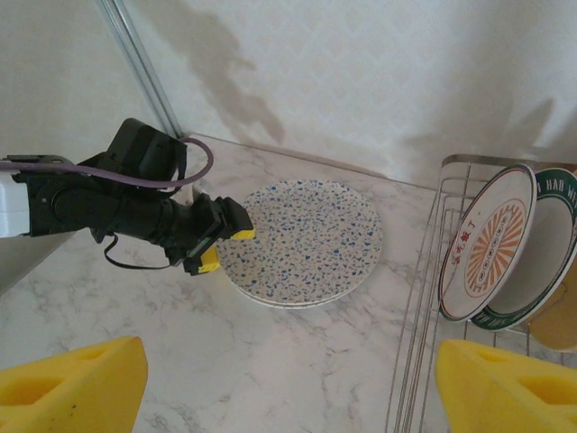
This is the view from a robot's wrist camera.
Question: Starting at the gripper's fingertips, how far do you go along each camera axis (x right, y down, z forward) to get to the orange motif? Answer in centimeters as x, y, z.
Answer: (21.9, -0.9, 29.5)

